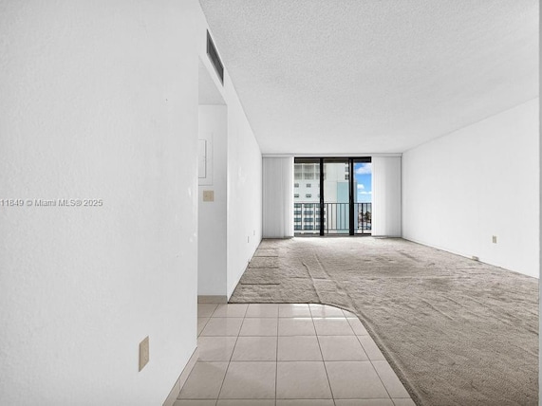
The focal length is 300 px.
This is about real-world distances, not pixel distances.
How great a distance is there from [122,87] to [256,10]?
1614 mm

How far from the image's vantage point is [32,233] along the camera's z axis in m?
0.77

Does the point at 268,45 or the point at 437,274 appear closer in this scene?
the point at 268,45

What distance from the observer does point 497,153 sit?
4860 mm

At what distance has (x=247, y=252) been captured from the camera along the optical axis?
17.0 feet

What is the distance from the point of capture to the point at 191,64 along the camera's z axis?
1992 millimetres

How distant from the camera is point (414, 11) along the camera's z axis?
2.27m

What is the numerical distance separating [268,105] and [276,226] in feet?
16.4

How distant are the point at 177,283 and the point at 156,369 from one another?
432 mm

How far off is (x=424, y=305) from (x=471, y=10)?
263cm

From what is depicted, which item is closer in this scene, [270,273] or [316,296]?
[316,296]

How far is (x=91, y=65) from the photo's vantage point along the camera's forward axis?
3.12ft

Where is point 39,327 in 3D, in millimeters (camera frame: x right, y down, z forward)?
(-579, 313, 779)

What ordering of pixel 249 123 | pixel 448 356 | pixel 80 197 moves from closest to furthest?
pixel 80 197, pixel 448 356, pixel 249 123

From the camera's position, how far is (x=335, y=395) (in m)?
1.66

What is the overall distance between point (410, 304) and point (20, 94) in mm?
3358

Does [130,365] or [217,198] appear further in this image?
[217,198]

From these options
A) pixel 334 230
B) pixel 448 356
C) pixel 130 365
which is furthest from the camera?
pixel 334 230

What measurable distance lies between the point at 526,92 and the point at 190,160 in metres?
4.56

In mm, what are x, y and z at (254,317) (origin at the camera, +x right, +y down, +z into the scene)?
(-148, 1074, 2845)

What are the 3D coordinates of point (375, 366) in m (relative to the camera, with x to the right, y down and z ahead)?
(0.68, 1.06, 1.94)

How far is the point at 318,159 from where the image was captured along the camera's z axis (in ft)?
30.1

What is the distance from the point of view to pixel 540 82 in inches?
46.7
